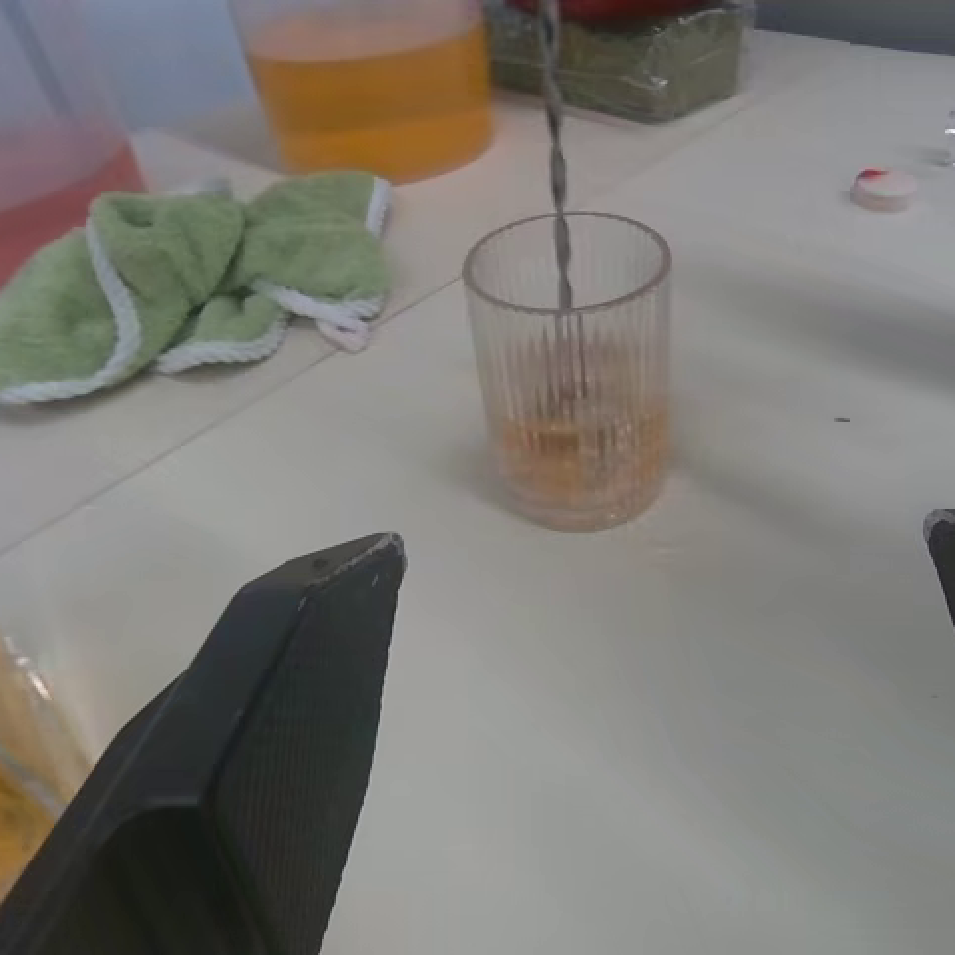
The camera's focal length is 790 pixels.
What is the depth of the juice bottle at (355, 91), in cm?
50.4
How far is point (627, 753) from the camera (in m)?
0.226
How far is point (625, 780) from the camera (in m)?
0.220
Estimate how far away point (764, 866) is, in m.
0.200
